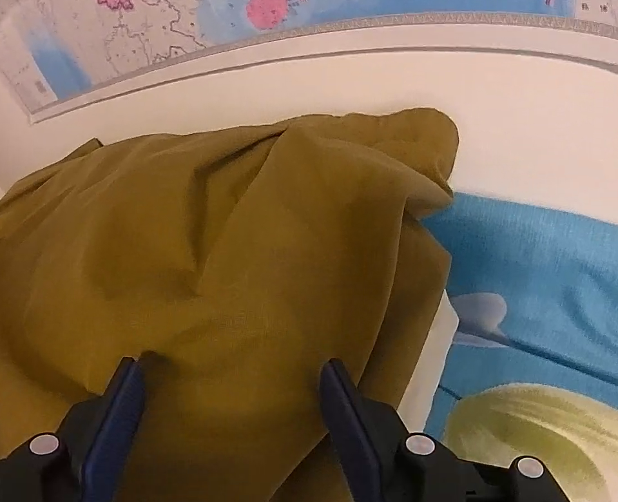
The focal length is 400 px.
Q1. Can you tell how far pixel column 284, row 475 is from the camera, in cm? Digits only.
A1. 9.5

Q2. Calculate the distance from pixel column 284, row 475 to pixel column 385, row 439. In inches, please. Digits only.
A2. 1.4

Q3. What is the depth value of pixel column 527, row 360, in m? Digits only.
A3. 0.183

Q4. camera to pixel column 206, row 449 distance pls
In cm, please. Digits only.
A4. 9.9

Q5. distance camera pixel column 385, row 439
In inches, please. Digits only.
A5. 3.1

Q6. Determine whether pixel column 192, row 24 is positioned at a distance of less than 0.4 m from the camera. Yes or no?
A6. Yes.

